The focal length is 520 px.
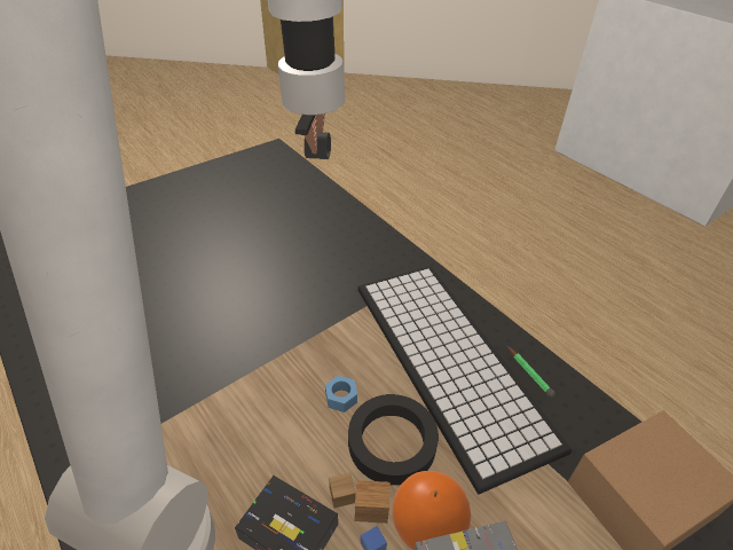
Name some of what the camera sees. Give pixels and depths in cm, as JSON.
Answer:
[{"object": "keyboard", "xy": [463, 380], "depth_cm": 69.1}, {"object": "box", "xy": [653, 485], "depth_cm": 54.1}, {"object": "cube", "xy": [341, 489], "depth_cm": 57.1}, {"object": "cap", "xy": [321, 147], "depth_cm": 60.1}]

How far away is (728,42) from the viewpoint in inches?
76.00

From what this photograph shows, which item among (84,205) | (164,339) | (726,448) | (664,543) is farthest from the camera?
(726,448)

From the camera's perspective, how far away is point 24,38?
24.3 centimetres

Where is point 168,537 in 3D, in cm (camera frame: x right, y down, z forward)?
(-17.4, 23.2, 46.2)

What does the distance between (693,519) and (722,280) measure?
1842 mm

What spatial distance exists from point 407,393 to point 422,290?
183 mm

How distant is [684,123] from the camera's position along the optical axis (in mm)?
2165

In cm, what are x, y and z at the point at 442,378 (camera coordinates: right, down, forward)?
(10.1, 13.7, 69.3)

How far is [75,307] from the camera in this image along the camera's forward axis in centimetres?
32.2

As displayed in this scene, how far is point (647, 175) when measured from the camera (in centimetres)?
238.0

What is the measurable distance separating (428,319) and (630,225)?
184.6cm

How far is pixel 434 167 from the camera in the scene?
2.578 m

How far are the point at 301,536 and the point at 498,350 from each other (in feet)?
1.235

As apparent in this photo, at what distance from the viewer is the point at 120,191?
31.9 cm

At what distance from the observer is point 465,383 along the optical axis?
27.11 inches

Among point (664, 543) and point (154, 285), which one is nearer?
point (664, 543)

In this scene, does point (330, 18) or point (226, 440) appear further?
point (226, 440)
